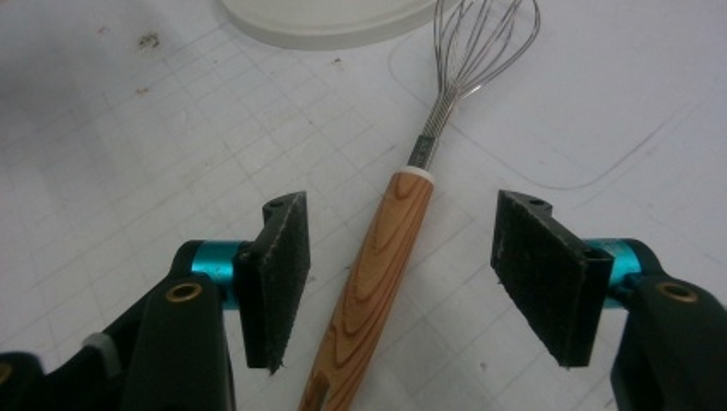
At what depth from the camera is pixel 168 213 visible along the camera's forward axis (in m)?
0.202

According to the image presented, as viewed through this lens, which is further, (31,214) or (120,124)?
(120,124)

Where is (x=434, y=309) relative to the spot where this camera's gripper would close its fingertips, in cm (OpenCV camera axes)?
(2.1, 3.8, 4.5)

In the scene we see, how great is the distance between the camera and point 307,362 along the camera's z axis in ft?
0.507

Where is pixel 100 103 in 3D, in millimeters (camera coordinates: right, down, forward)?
(-182, -70, 256)

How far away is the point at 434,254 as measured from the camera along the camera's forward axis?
0.169 metres

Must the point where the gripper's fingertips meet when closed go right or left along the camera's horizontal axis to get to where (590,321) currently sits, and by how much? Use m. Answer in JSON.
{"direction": "right", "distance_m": 0.035}

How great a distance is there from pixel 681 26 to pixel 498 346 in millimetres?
215

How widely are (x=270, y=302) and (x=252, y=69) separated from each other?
215 mm

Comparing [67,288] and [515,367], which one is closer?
[515,367]

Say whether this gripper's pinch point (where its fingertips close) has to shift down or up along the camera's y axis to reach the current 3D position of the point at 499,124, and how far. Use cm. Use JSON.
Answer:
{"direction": "up", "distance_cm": 5.0}

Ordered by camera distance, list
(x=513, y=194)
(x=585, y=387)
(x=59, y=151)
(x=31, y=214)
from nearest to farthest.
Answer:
(x=513, y=194) → (x=585, y=387) → (x=31, y=214) → (x=59, y=151)

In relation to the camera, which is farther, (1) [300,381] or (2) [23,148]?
(2) [23,148]

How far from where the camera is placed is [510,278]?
0.098 m

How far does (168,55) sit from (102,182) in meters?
0.109

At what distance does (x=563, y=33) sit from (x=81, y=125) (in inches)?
12.40

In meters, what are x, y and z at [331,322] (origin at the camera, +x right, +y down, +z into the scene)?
(-0.013, 0.047, 0.147)

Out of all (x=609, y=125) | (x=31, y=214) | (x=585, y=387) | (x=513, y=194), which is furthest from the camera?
(x=31, y=214)

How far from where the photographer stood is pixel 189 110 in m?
0.239

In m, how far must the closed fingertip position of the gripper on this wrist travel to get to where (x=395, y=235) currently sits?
0.042

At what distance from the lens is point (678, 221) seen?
160mm

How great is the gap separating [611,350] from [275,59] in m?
0.244

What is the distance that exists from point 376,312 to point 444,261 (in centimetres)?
4.2

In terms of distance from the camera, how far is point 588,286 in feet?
0.229

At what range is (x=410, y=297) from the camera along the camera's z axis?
16.1 centimetres

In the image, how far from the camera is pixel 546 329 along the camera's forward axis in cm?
8.1

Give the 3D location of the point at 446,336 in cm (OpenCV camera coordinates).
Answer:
(3.4, 5.4, 15.2)
